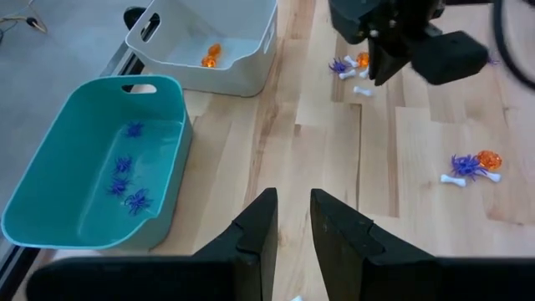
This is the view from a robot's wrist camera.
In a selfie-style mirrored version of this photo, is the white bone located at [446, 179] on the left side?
yes
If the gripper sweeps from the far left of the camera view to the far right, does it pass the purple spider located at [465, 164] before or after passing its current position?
after
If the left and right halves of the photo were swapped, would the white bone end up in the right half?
no
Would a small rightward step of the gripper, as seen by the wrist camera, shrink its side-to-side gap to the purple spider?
yes
